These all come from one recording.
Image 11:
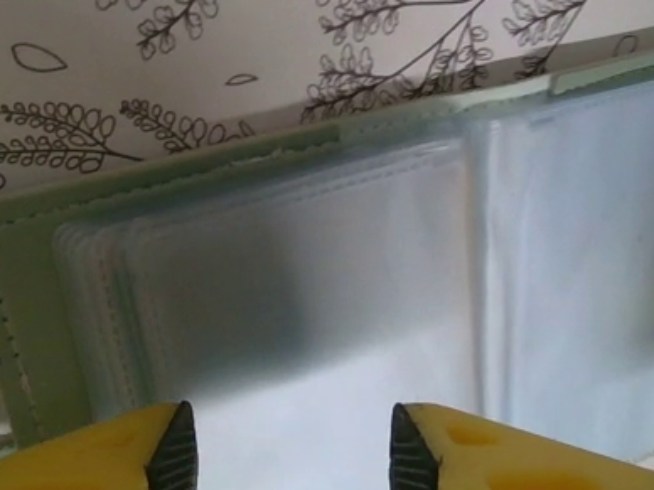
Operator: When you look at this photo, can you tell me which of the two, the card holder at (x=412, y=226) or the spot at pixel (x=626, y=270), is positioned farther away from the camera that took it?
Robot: The spot at pixel (x=626, y=270)
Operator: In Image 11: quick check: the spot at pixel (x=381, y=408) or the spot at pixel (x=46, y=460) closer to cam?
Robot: The spot at pixel (x=46, y=460)
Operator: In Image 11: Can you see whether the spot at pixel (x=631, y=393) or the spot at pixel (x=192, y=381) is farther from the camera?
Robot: The spot at pixel (x=631, y=393)
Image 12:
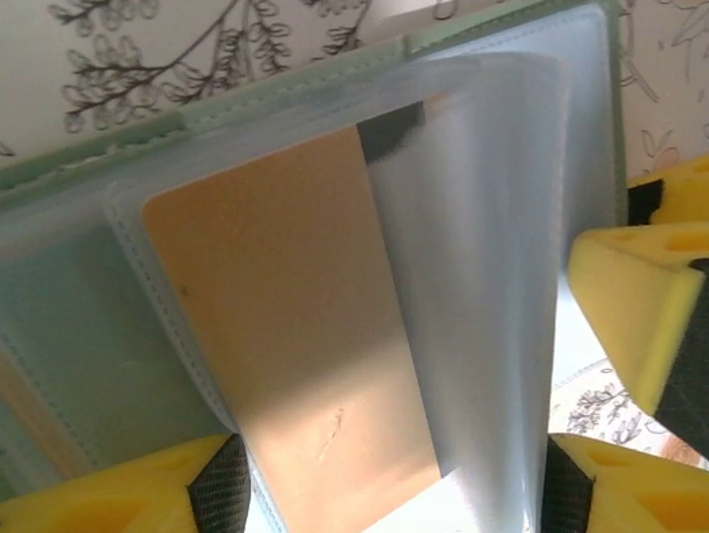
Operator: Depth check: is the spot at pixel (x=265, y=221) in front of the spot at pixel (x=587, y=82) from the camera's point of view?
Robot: Yes
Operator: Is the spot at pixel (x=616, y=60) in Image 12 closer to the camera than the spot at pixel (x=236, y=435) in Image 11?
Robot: No
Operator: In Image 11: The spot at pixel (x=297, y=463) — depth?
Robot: 11.9 cm
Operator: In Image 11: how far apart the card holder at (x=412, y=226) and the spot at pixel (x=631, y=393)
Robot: 8.8 cm
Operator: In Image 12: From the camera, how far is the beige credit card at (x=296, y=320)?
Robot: 10.1 cm
